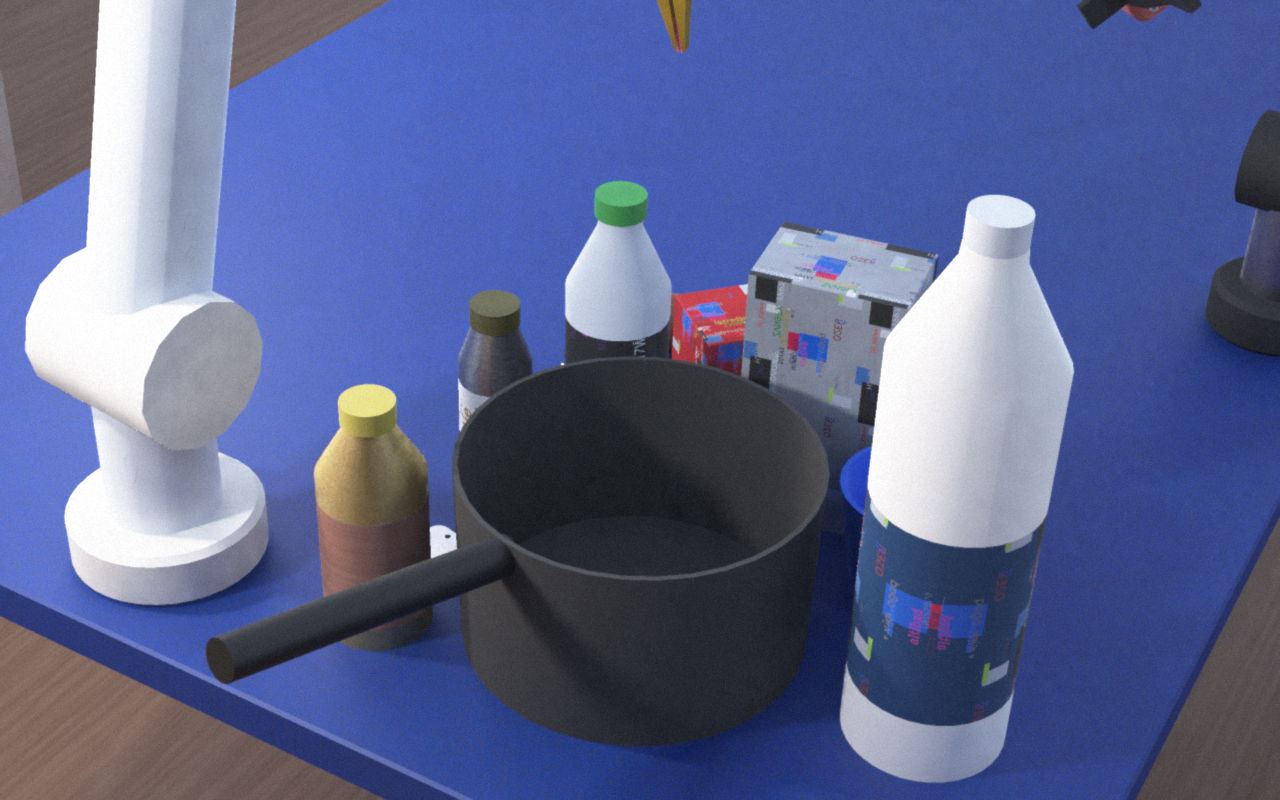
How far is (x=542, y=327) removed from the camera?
4.460 feet

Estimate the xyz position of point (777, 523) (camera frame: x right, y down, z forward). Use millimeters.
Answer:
(79, 71, 1127)

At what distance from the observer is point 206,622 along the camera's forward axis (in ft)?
3.594

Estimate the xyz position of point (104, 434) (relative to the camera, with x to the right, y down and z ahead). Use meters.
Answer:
(-0.293, 0.019, 1.073)

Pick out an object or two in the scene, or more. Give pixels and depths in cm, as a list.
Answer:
- pot (616, 507): 117.6 cm

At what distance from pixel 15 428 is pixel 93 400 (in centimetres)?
21.9

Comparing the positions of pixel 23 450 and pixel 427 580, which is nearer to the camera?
pixel 427 580

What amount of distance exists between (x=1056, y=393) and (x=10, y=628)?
1.435 metres

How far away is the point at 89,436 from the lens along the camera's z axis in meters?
1.237

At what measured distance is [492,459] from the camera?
3.612 ft

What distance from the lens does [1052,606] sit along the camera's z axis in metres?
1.130

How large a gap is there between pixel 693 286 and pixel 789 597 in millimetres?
437

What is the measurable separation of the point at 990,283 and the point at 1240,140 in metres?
0.850

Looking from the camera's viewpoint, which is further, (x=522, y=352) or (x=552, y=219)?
(x=552, y=219)

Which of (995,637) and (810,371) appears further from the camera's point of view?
(810,371)

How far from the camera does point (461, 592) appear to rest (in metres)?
0.961

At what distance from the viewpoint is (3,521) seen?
1164 mm

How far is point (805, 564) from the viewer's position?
1.020 meters
